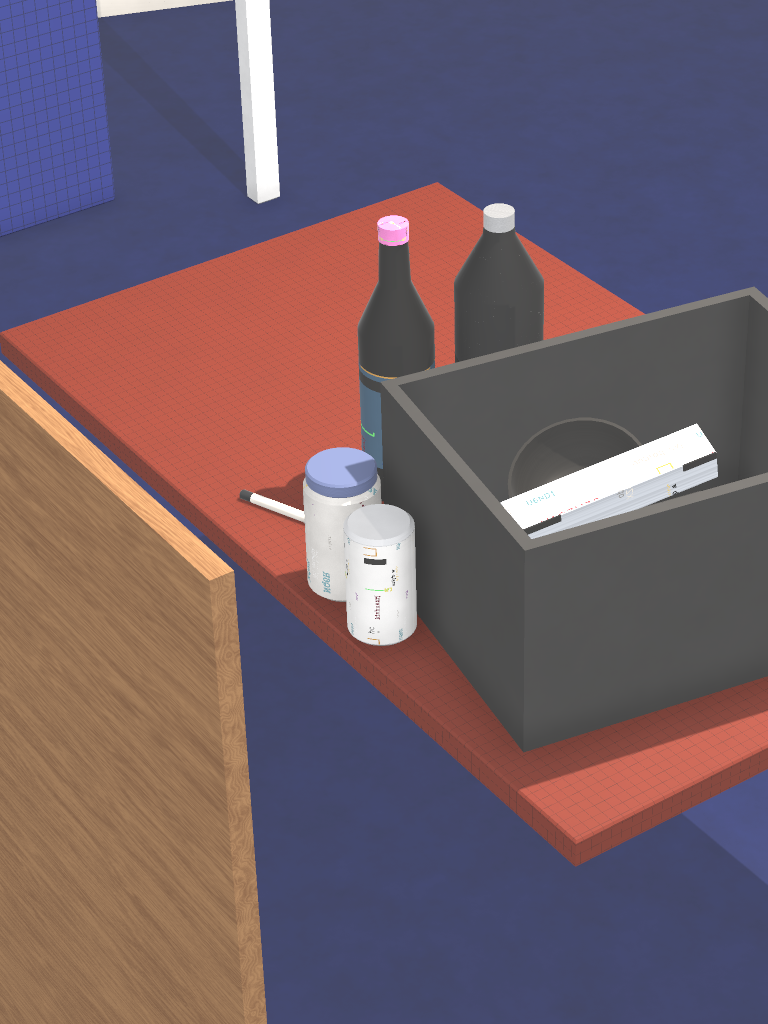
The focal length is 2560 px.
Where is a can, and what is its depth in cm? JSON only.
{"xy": [380, 574], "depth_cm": 234.9}
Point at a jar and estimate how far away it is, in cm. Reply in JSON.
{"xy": [328, 510], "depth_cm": 239.4}
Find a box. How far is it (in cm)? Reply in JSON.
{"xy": [617, 484], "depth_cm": 230.8}
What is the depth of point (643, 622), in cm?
224.6
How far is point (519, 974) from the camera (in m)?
2.894
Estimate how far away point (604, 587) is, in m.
2.204
